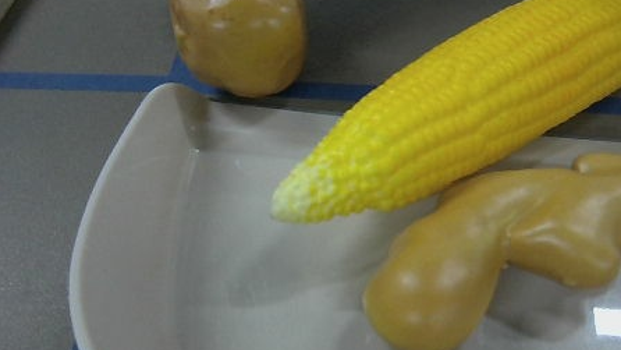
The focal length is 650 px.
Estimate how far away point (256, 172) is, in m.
0.25
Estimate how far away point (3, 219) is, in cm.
24.5
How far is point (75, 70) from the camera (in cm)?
28.9
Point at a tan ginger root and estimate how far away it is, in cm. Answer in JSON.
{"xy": [561, 223], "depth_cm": 19.8}
